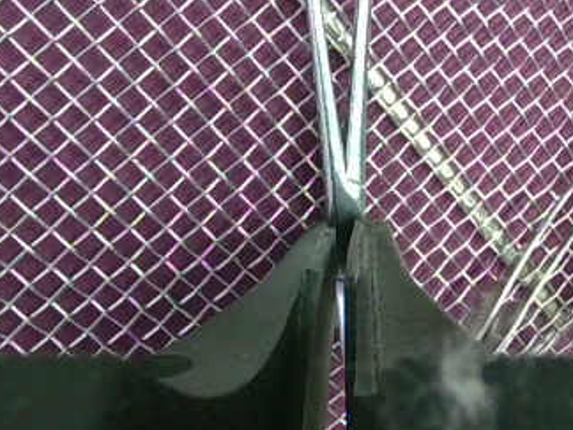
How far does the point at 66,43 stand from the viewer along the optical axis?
0.130 metres

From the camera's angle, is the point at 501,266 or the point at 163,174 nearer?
the point at 163,174

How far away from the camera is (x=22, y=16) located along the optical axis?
0.418 feet

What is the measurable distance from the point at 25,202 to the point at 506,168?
0.105 m

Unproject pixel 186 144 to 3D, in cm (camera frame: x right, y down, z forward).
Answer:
(-2.0, -1.4, 14.1)

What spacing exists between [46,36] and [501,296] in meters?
0.114

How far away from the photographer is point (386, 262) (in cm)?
11.5

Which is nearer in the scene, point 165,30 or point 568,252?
point 165,30

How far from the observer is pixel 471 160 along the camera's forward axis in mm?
160

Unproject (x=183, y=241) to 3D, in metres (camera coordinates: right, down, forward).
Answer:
(-0.021, 0.005, 0.147)

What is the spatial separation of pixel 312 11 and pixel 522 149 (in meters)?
0.064

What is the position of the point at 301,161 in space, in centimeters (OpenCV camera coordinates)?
(0.3, -1.1, 14.9)

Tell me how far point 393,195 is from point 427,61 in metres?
0.031

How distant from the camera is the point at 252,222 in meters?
0.150

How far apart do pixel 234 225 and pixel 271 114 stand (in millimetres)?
25

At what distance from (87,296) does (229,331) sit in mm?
64

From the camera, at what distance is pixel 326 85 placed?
0.138 metres

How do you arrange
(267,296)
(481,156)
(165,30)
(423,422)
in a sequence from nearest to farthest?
(423,422), (267,296), (165,30), (481,156)

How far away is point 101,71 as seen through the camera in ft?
0.437

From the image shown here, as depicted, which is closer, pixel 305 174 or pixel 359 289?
pixel 359 289

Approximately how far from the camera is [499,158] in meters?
0.162

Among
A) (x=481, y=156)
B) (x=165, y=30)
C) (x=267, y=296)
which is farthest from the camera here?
(x=481, y=156)

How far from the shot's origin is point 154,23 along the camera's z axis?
0.435 ft
